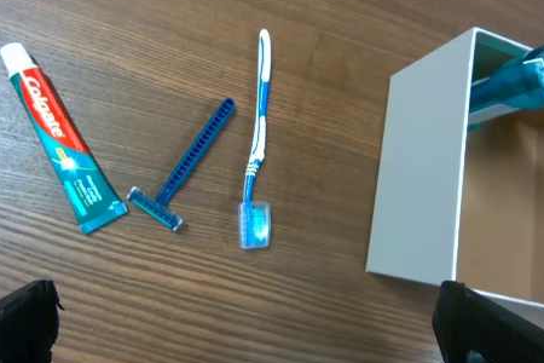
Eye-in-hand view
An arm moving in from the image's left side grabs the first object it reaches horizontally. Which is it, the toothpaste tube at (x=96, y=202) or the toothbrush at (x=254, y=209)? the toothpaste tube
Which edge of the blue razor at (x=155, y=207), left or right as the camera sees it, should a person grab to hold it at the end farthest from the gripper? left
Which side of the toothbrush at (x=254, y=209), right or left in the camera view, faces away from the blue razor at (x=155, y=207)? right
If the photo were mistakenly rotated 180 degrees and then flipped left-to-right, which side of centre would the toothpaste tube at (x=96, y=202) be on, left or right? left
